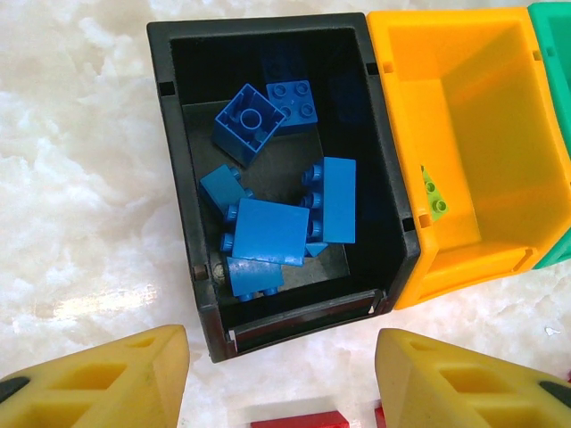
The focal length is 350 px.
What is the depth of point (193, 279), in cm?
16.2
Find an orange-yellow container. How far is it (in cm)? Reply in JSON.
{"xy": [465, 79], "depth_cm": 27.5}
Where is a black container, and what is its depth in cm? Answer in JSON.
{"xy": [205, 60], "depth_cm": 19.6}
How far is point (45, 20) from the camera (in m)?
0.233
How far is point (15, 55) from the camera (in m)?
0.227
